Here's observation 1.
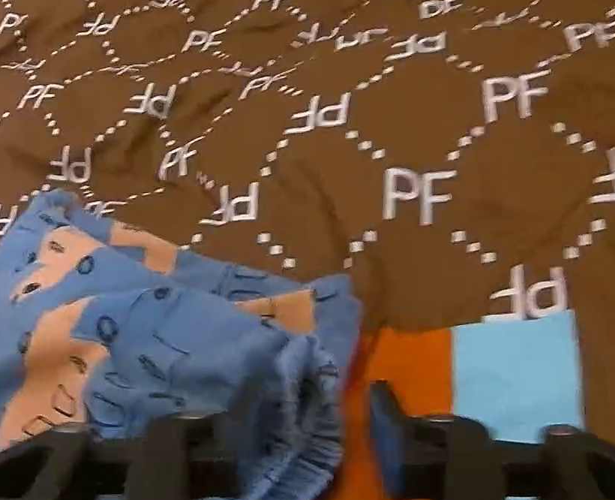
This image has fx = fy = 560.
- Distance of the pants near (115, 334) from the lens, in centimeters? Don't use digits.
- twenty centimetres
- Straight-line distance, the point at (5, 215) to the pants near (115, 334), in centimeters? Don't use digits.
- twenty-two centimetres
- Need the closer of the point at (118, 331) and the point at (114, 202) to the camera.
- the point at (118, 331)
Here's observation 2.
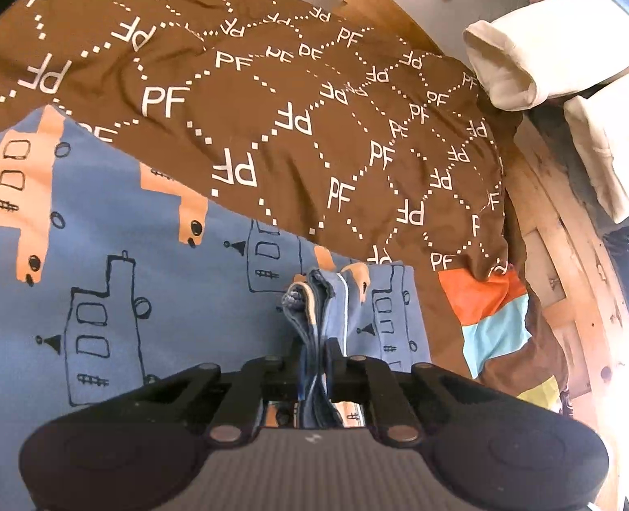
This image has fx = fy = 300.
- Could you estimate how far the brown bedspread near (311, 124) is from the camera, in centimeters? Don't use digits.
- twenty-two centimetres
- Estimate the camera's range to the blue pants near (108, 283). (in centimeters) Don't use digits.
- twelve centimetres
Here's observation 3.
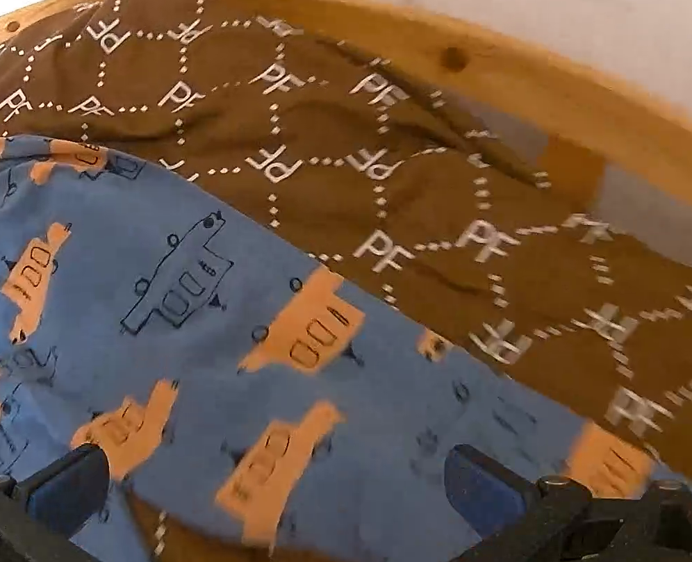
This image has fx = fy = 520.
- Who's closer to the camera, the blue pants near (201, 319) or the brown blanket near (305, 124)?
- the blue pants
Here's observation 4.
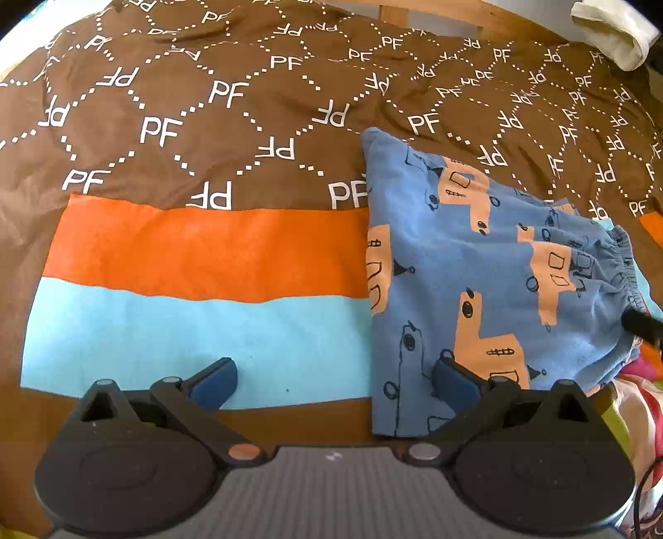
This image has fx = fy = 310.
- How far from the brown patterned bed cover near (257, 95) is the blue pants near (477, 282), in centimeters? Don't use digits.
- twenty-three centimetres
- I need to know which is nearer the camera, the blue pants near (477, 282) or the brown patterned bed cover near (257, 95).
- the blue pants
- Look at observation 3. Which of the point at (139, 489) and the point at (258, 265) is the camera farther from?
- the point at (258, 265)
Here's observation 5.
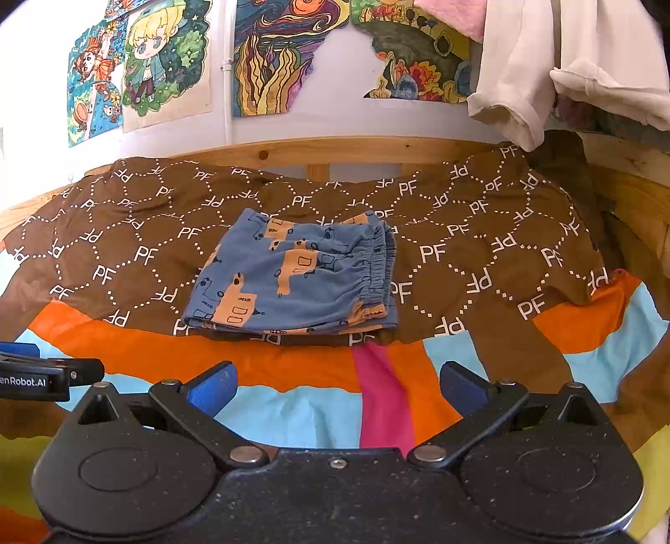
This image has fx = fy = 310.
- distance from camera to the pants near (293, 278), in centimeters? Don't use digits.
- thirty-three centimetres
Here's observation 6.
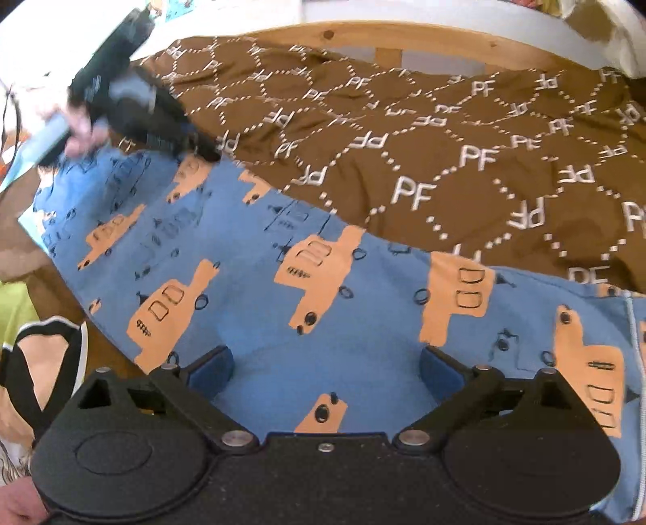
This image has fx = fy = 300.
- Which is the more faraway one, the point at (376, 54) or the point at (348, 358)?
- the point at (376, 54)
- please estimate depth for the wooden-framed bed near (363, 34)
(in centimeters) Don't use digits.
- thirty-eight centimetres
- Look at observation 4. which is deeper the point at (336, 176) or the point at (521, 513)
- the point at (336, 176)
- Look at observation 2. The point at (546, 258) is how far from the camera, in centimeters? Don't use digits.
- forty-five centimetres
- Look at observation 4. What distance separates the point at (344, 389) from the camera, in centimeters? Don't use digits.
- fourteen centimetres
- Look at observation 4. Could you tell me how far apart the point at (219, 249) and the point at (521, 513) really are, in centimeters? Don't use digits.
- nineteen centimetres
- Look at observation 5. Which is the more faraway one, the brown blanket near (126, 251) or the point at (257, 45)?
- the point at (257, 45)
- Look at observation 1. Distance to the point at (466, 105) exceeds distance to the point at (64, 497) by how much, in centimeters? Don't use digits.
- nineteen centimetres
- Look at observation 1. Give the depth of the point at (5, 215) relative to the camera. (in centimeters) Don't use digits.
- thirty-six centimetres
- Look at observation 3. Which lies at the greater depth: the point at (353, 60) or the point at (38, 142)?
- the point at (353, 60)
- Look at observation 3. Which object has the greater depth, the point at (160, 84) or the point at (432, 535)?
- the point at (160, 84)
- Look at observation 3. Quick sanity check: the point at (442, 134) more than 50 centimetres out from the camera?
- no
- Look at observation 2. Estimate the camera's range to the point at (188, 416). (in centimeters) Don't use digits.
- seven centimetres
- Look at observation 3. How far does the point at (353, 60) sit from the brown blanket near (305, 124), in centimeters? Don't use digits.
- eight centimetres
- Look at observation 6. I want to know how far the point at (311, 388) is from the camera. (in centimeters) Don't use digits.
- thirteen centimetres
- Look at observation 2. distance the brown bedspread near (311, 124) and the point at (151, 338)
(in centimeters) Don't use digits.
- nineteen centimetres
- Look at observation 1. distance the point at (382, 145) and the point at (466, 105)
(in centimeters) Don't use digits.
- five centimetres
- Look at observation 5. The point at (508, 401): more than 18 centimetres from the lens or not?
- no
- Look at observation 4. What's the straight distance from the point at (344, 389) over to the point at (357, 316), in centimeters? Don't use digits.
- four centimetres
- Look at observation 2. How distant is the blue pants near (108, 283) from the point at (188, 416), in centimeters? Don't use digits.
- nine centimetres
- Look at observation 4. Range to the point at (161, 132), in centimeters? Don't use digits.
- eighteen centimetres
